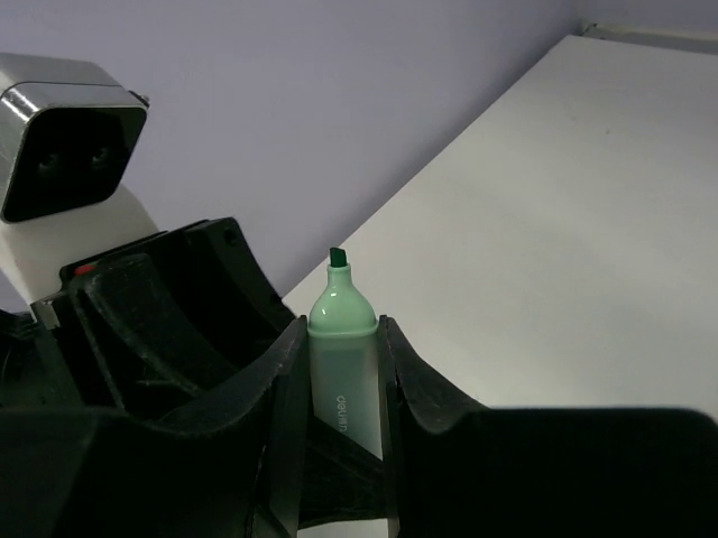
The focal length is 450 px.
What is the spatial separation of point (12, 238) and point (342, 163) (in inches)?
19.27

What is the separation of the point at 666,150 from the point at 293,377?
50.5 cm

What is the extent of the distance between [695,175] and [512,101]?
0.881 ft

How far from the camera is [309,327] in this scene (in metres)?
0.14

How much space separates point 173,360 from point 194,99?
0.43 metres

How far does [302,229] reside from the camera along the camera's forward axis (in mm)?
626

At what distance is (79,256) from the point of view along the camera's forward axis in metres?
0.15

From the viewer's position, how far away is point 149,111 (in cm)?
46.9

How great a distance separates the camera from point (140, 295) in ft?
0.43

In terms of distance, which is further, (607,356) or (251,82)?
(251,82)

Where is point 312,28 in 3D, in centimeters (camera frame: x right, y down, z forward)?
(-5.5, -27.7, 50.0)

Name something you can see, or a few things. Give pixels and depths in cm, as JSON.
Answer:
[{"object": "mint-green marker", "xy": [340, 336], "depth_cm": 13.5}]

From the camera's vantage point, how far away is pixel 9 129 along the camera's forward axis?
0.12 metres

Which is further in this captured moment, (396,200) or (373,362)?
(396,200)

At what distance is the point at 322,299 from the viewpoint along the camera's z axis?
5.50 inches

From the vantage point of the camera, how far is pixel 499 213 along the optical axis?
519mm

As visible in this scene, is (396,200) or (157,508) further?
(396,200)

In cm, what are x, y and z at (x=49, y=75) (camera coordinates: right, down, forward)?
(-9.0, -5.7, 12.6)
